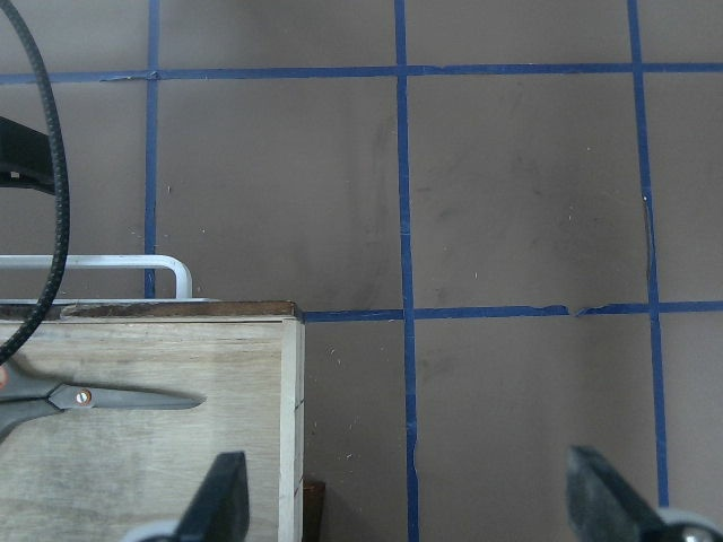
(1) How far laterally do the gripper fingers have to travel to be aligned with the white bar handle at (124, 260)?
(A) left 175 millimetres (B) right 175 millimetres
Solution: A
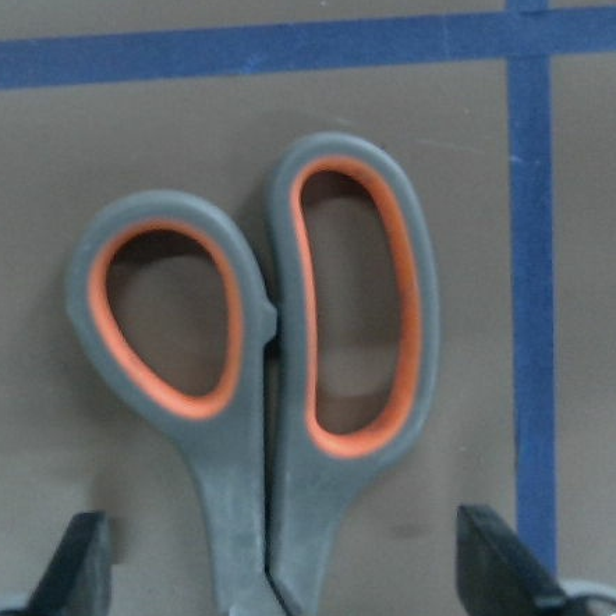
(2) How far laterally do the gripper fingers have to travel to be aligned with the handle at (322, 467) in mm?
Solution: right 8 millimetres
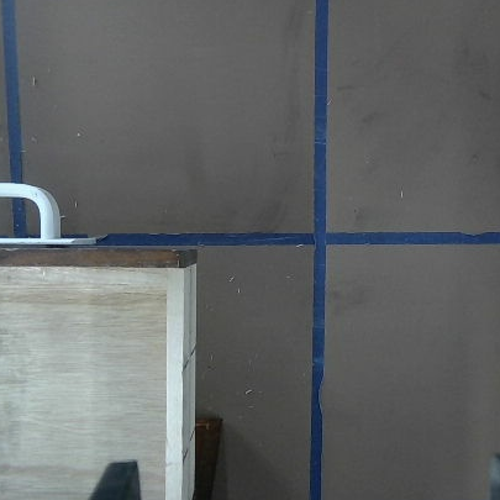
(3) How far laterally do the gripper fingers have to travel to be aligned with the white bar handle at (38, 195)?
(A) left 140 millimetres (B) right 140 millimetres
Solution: A
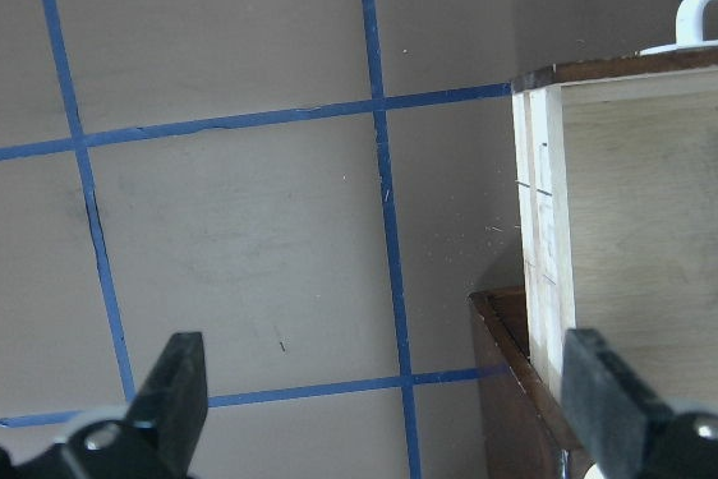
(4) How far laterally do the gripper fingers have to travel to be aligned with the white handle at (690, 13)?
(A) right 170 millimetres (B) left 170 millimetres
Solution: A
